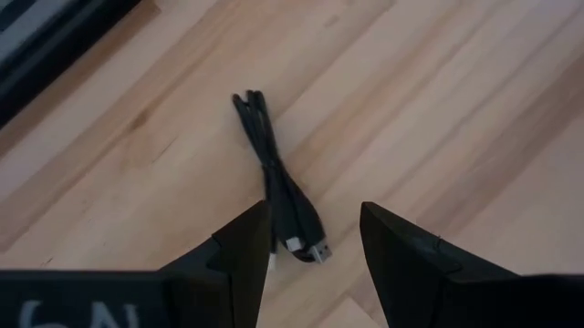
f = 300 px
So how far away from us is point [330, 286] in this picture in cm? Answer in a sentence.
It's 19.4 centimetres away.
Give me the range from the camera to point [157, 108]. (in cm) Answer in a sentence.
That's 20.6 centimetres.
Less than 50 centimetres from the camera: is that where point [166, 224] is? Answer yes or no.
Yes
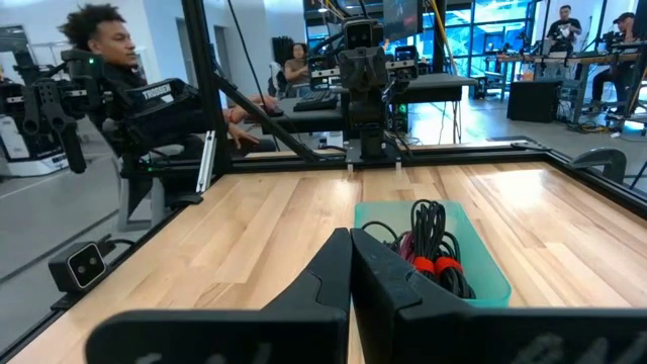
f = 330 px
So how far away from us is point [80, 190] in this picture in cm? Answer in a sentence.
It's 336.2 centimetres away.
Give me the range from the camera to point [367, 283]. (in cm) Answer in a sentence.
That's 8.0 centimetres.
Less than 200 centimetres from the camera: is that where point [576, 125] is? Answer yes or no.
No
